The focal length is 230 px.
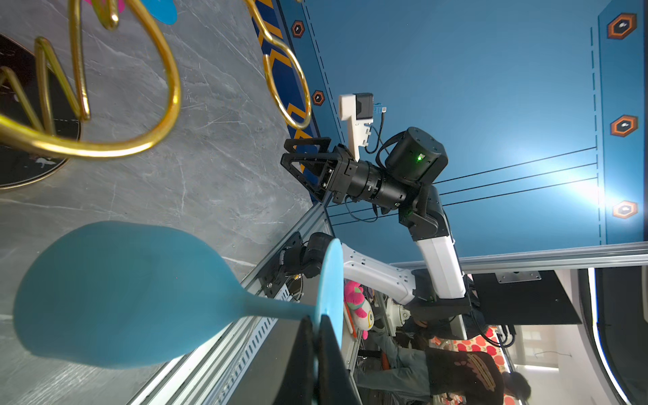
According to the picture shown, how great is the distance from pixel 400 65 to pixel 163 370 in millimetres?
790

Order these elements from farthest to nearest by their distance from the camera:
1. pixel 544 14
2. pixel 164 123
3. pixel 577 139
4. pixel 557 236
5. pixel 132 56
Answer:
pixel 557 236, pixel 577 139, pixel 544 14, pixel 132 56, pixel 164 123

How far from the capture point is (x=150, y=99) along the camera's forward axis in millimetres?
366

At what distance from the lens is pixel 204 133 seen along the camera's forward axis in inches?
17.59

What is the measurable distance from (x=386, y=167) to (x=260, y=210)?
324 mm

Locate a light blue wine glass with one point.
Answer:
(115, 291)

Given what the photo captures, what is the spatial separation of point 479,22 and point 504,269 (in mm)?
632

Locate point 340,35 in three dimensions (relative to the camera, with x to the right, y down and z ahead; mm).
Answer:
(72, -445, 664)

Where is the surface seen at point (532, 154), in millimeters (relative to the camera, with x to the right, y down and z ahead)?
(558, -107, 585)

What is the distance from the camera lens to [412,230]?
0.370m

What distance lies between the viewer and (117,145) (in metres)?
0.061

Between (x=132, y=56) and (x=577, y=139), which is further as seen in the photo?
(x=577, y=139)

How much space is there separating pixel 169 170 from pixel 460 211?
75.7 cm

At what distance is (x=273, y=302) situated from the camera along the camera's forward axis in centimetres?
10.1

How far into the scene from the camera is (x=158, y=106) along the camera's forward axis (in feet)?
1.233

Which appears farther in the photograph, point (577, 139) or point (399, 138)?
point (577, 139)

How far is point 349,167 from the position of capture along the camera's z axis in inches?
12.33

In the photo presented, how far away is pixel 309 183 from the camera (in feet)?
1.058
